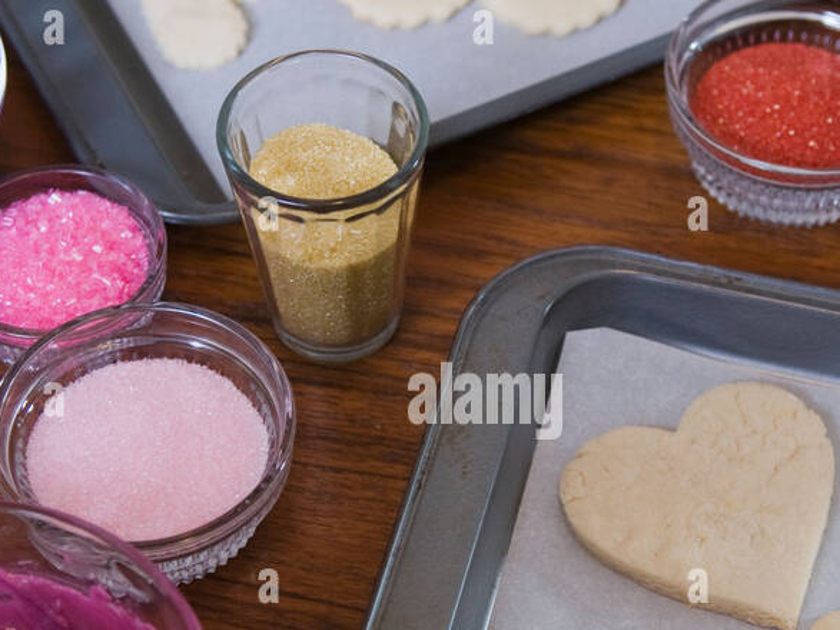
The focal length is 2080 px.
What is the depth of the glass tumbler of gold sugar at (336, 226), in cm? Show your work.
Endpoints: (322, 49), (322, 363)
Actual size ≈ 7.8 cm
Size in pixels = 363 - 49 = 314 px
Distance from the camera = focal length * actual size / size in pixels = 2080 * 7.8 / 314 = 51.7 cm
